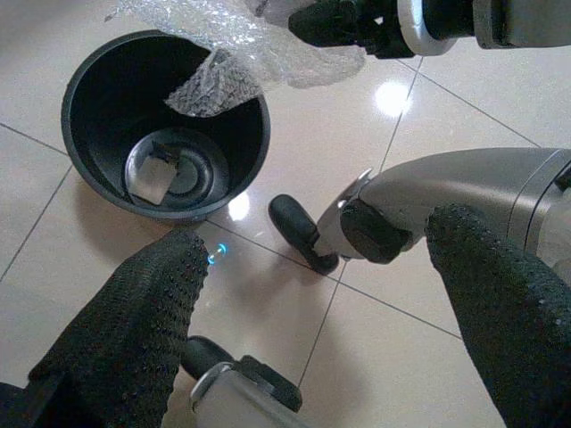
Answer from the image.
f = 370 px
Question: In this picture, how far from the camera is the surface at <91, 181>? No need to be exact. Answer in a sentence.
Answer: Its depth is about 17 inches.

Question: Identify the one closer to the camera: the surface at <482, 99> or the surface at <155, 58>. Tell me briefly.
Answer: The surface at <155, 58>, it seems.

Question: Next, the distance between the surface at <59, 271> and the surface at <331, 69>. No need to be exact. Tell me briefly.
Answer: Close to 21 inches.

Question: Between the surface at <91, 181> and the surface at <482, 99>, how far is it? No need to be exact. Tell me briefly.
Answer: ~34 inches

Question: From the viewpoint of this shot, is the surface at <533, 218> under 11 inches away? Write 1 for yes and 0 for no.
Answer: 1

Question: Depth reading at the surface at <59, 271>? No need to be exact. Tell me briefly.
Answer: Around 23 inches.

